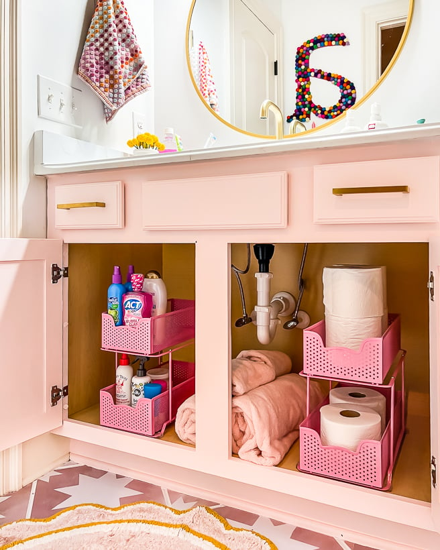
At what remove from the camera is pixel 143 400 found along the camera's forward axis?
136 cm

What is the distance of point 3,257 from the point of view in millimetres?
1235

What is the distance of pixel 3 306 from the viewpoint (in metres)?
1.25

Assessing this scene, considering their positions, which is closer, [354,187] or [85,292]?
[354,187]

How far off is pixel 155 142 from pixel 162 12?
68 centimetres

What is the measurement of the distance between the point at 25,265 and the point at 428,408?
1.32 metres

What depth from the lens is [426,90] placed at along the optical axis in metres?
1.47

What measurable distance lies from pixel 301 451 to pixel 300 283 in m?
0.59

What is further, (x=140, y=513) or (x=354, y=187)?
(x=140, y=513)

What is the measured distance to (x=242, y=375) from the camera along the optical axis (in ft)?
4.32

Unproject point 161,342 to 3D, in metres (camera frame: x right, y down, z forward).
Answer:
(-0.18, 0.21, 1.43)

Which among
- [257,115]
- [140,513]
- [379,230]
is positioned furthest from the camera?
[257,115]

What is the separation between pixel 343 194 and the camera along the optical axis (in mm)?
1024

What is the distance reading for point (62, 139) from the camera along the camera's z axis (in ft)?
4.95

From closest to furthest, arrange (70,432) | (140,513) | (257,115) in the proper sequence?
(140,513) < (70,432) < (257,115)

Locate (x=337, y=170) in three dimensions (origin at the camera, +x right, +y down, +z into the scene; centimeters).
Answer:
(27, -24, 104)

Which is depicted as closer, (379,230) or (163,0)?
(379,230)

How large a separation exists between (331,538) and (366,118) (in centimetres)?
128

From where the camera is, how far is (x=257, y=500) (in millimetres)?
1250

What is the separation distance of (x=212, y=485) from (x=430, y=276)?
832 mm

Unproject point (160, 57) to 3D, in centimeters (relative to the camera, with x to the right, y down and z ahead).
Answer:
(-26, -94, 199)

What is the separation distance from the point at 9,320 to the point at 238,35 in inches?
52.6

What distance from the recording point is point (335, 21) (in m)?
1.58
